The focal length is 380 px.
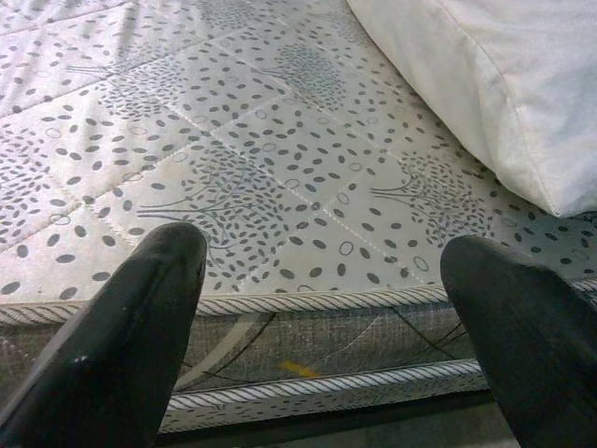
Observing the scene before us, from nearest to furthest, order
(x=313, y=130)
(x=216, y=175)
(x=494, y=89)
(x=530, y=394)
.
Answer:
(x=530, y=394)
(x=494, y=89)
(x=216, y=175)
(x=313, y=130)

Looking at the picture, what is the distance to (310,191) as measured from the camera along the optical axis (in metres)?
0.26

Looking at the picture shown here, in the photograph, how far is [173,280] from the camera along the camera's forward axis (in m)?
0.08

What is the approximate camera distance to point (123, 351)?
2.34 inches

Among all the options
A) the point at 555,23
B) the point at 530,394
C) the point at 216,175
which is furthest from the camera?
the point at 216,175

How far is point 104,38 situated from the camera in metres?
0.34

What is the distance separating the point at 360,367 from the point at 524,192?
0.15 m

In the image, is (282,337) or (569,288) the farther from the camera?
(282,337)

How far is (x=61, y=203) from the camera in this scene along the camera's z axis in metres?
0.23

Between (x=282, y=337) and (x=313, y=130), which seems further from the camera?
(x=313, y=130)

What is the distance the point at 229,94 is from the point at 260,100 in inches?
1.01

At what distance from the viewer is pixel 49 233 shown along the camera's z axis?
212 millimetres

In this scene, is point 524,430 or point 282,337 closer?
point 524,430

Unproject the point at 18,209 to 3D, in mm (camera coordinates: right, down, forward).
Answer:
(-165, -8, 218)

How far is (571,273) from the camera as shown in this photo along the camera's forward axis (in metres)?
0.26

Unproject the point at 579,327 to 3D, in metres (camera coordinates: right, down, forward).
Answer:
(0.044, 0.017, 0.061)

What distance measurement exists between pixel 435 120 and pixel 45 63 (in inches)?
13.24

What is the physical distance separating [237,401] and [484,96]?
243 millimetres

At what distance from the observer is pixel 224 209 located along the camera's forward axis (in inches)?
9.49

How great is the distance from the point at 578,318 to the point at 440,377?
0.796 feet

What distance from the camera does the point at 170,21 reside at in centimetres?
37.4

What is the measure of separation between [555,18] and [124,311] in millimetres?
235

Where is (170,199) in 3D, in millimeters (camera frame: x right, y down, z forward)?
(-84, -15, 239)
